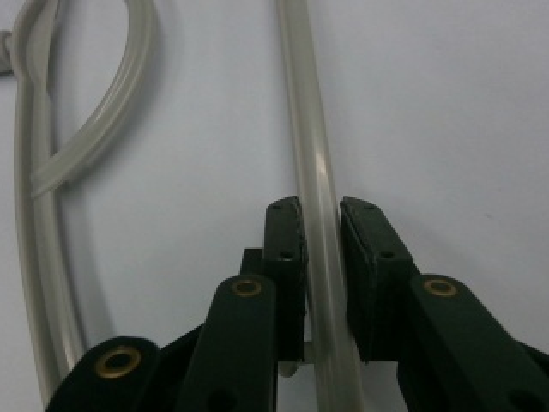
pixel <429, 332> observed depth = 59 mm
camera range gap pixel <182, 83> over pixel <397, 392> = 56 mm
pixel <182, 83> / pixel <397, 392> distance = 120 mm
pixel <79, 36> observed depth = 145 mm
